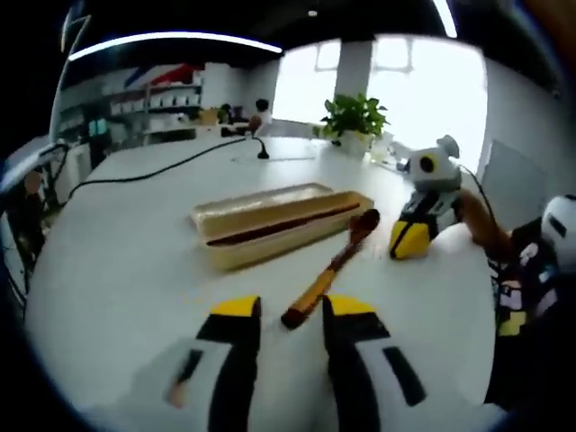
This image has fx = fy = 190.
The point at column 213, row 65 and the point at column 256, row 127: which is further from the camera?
The point at column 213, row 65 is the farther one.
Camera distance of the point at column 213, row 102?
399 cm or so.
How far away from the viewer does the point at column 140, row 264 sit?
The depth is 12 cm.
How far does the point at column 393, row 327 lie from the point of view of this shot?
Depth: 11 cm.
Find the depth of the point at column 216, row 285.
Close to 13 cm.
